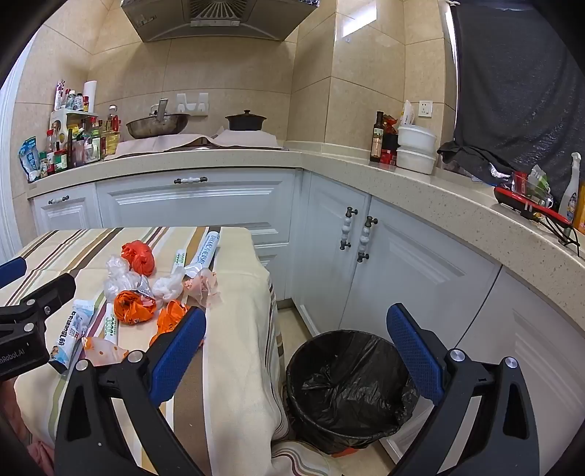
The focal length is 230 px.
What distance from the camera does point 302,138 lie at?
1058 millimetres

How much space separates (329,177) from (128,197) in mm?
693

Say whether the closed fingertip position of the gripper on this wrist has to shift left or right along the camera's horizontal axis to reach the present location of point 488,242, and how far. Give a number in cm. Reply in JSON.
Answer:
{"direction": "right", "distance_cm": 26.3}

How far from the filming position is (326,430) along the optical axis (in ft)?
0.853

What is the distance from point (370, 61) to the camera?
75.2cm

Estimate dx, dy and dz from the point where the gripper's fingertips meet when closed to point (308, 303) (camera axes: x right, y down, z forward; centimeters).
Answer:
(5.2, 19.9, 78.2)

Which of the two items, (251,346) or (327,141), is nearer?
(251,346)

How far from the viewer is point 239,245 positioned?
45.0cm

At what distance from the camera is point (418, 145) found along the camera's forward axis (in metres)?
0.735

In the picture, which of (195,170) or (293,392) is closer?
(293,392)

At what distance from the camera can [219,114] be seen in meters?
1.068

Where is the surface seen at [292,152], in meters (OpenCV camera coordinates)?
(-0.011, -0.339, 0.764)

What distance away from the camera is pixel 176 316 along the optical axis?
0.668ft

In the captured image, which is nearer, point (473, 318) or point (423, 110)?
point (473, 318)

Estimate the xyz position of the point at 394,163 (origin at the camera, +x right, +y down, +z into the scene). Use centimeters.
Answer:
(45.1, -37.5, 90.3)

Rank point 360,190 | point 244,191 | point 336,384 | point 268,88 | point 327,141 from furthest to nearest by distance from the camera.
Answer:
point 268,88
point 327,141
point 244,191
point 360,190
point 336,384

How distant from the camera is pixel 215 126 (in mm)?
1093

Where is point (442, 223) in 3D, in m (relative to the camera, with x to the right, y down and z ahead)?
(0.233, -0.036, 0.299)

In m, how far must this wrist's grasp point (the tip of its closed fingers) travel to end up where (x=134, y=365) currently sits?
0.094

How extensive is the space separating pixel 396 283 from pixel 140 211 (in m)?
0.831

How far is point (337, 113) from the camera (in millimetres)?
833

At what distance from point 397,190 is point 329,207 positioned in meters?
0.313

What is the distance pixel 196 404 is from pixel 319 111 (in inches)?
41.81

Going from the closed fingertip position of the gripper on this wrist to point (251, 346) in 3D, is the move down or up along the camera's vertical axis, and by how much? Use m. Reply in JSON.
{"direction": "down", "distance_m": 0.075}

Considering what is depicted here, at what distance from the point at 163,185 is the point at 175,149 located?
13.3cm

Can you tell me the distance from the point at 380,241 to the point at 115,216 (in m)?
0.873

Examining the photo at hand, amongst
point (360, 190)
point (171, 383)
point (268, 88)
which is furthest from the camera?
point (268, 88)
